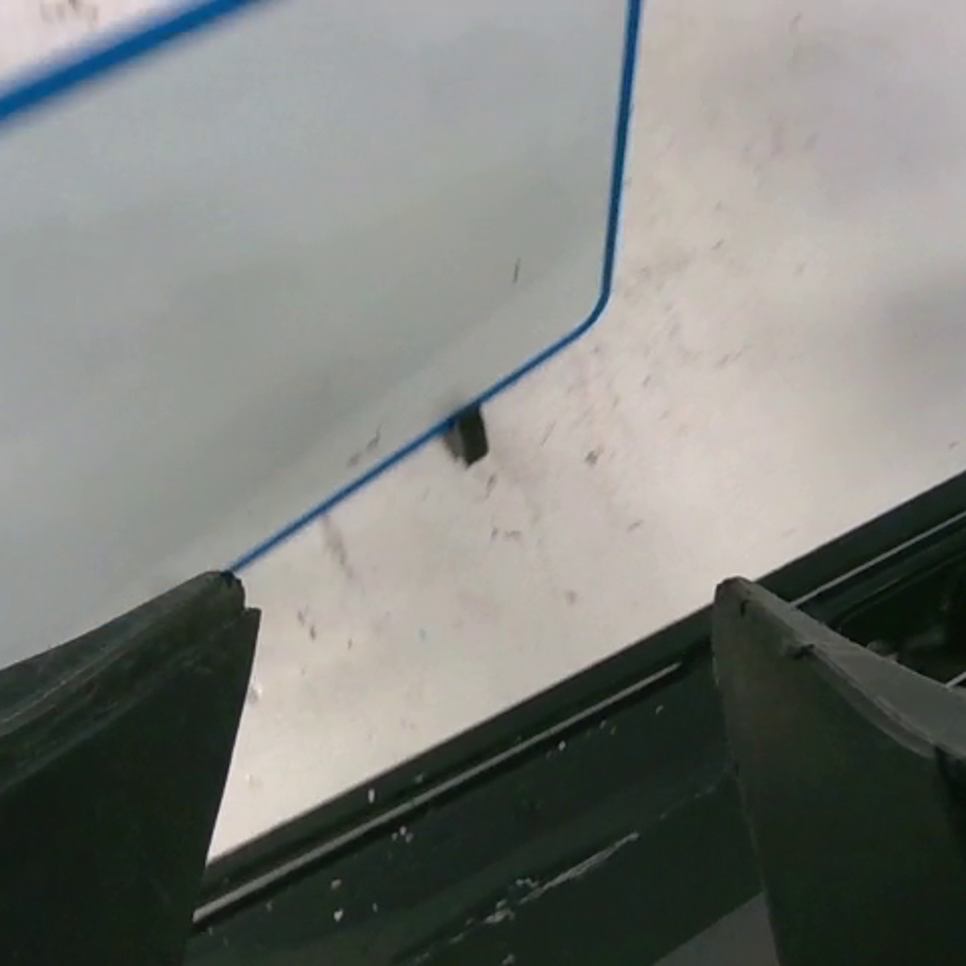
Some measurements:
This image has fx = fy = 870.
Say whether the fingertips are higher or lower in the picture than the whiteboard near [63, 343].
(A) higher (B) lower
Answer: B
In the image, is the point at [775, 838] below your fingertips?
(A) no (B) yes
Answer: B
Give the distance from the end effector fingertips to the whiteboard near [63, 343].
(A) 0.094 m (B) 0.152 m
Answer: B
